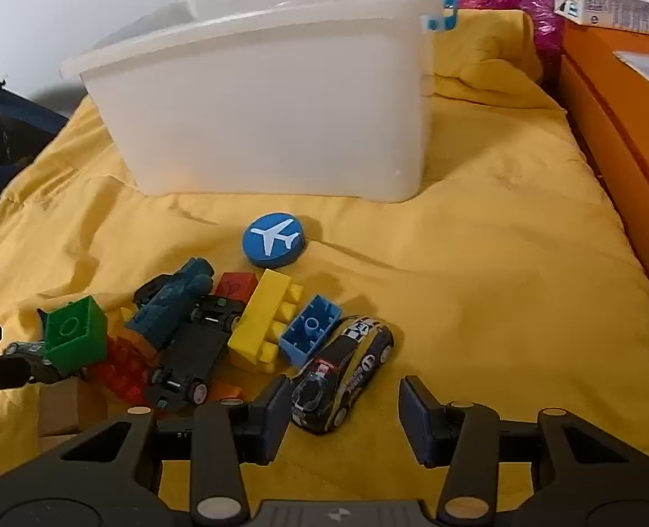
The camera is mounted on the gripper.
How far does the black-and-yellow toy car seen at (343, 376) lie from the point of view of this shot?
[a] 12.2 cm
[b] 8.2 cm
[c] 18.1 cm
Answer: c
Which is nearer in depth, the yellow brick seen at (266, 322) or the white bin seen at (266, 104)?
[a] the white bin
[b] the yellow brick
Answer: b
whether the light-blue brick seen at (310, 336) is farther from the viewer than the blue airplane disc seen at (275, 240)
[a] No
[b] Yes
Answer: a
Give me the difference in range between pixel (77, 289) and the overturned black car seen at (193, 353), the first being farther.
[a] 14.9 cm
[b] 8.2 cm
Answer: b
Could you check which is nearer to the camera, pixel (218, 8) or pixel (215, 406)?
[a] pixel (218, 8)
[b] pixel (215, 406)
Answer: b
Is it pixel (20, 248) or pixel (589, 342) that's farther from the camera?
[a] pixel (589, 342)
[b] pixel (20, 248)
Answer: b
